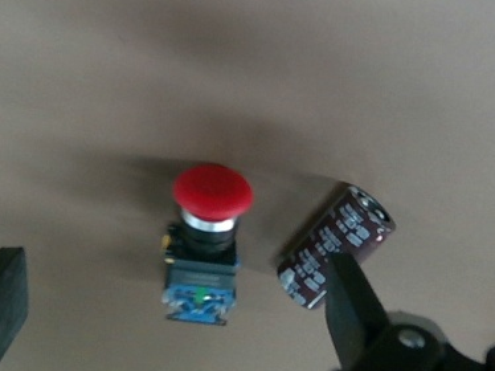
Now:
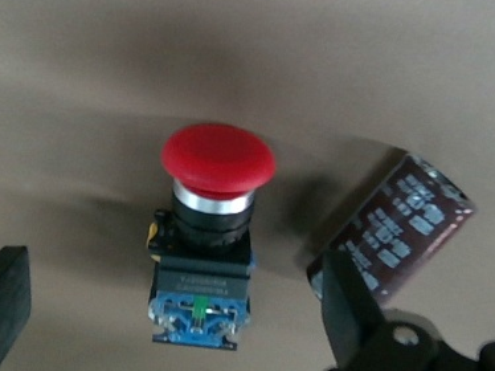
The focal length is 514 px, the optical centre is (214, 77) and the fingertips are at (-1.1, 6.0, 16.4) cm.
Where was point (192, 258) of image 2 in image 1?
[195, 261]
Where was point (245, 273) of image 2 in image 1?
[232, 271]
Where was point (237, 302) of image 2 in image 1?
[226, 291]
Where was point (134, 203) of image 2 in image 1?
[150, 216]
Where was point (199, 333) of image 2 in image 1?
[199, 313]
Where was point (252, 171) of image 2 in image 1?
[236, 202]
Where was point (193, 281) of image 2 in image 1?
[195, 277]
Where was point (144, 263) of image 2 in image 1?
[159, 262]
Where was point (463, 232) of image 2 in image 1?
[384, 245]
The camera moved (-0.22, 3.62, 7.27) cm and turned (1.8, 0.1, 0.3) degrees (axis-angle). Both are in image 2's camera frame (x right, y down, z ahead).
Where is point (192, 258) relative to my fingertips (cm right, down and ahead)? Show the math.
Same point in image 1: (195, 261)
Lens distortion: small
Without the rotation = (195, 261) rotated by (-1.8, -0.1, -0.3) degrees = (195, 280)
Disparity in y = 280 - 258 = 22 px
Pixels from centre = 280 - 77 = 203 px
Depth = (focal length · move down - pixels from centre · move ahead) / disparity = (514 · 3.62 - 203 · 7.27) / 22 = (1860.68 - 1475.81) / 22 = 384.87 / 22 = 17.5 cm
Right of the camera = (x - centre x) · depth / focal length = (192 - 214) · 17.5 / 514 = -0.7 cm
Down from the camera = (y - centre y) · depth / focal length = (258 - 77) · 17.5 / 514 = 6.2 cm
Offset = (right, down, depth) - fingertips = (-0.7, 6.2, 17.5) - (-1.1, 6.0, 16.4) = (0.4, 0.2, 1.1) cm
Would closing now pinch that exact spot? maybe
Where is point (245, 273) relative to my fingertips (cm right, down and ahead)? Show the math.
Same point in image 1: (232, 271)
Lens distortion: small
Without the rotation = (232, 271) rotated by (-1.8, -0.1, -0.3) degrees = (232, 290)
Disparity in y = 290 - 273 = 17 px
Pixels from centre = 290 - 77 = 213 px
Depth = (focal length · move down - pixels from centre · move ahead) / disparity = (514 · 3.62 - 213 · 7.27) / 17 = (1860.68 - 1548.51) / 17 = 312.17 / 17 = 18.4 cm
Right of the camera = (x - centre x) · depth / focal length = (245 - 214) · 18.4 / 514 = 1.1 cm
Down from the camera = (y - centre y) · depth / focal length = (273 - 77) · 18.4 / 514 = 7.0 cm
Offset = (right, down, depth) - fingertips = (1.1, 7.0, 18.4) - (-1.1, 6.0, 16.4) = (2.2, 1.0, 2.0) cm
Would closing now pinch that exact spot? no
